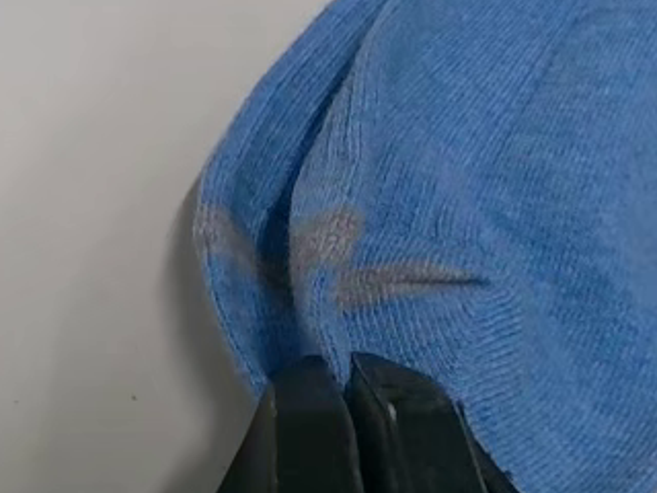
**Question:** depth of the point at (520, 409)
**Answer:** 10.9 centimeters

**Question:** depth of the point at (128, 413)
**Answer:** 11.1 centimeters

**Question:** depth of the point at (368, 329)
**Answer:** 10.5 centimeters

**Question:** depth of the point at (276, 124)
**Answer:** 12.2 centimeters

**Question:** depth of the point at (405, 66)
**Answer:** 13.2 centimeters

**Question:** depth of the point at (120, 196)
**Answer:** 12.8 centimeters

